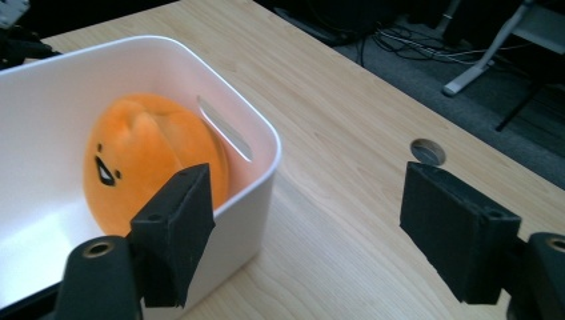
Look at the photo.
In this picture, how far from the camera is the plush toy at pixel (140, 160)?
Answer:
7.4 inches
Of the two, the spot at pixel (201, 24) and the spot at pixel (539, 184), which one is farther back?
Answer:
The spot at pixel (201, 24)
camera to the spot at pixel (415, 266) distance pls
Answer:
11.8 inches
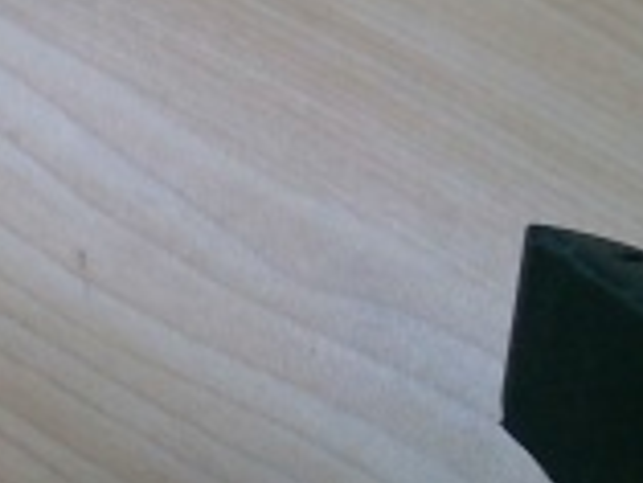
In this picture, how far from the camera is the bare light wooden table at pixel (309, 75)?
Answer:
7.7 inches
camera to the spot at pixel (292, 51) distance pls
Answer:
7.8 inches
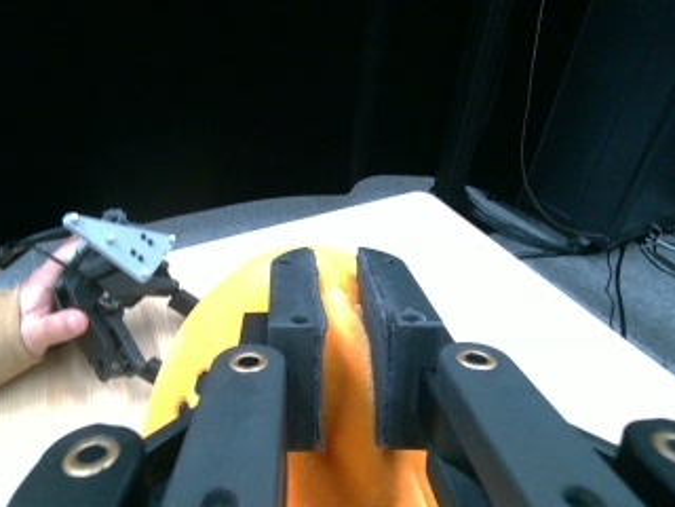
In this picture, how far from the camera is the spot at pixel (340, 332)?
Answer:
3.5 inches
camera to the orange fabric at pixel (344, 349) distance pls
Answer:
3.5 inches
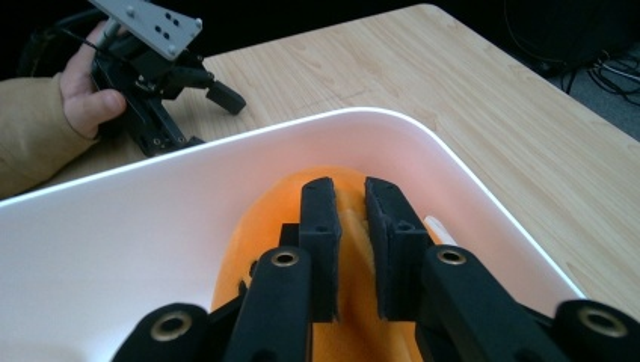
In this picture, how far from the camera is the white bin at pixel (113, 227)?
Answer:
6.1 inches
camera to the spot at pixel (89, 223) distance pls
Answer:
5.9 inches
